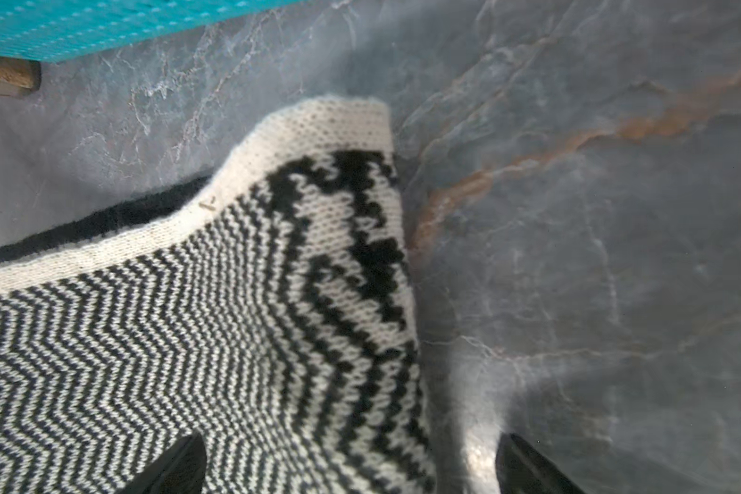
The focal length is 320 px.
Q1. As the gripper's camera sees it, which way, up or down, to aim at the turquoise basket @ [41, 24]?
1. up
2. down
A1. 1.

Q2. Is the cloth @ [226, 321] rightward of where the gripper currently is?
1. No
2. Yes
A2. 1.

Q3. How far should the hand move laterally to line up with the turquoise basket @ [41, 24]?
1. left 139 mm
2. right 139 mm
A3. 1.

